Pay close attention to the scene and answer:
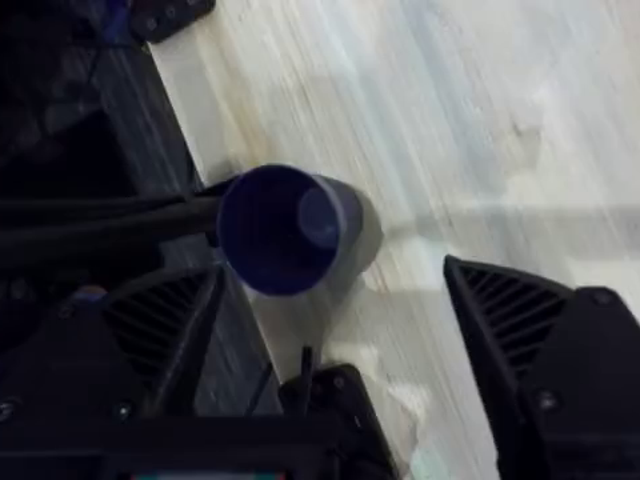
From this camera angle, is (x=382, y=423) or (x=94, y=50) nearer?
(x=382, y=423)

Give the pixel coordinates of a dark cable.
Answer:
[58,228]

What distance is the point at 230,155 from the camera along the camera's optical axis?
395 mm

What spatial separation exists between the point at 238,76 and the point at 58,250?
21.7 centimetres

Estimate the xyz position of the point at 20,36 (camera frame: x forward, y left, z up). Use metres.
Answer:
(1.524, 0.932, 0.635)

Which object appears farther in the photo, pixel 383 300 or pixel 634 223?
pixel 383 300

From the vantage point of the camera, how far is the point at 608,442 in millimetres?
103

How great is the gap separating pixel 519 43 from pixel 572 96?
49 millimetres

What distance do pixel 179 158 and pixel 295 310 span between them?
44.28 inches

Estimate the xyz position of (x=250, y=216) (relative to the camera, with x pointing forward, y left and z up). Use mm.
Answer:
(314, 45, 15)

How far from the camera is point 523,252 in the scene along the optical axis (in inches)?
13.07

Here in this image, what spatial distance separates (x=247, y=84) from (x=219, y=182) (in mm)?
81

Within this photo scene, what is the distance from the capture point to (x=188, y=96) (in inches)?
15.75

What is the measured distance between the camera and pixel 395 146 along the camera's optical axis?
0.35 metres

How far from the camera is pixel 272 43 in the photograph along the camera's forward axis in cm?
37.1

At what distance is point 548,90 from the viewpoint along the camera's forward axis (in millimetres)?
314

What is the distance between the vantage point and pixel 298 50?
0.36 m

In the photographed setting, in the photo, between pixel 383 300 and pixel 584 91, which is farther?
pixel 383 300
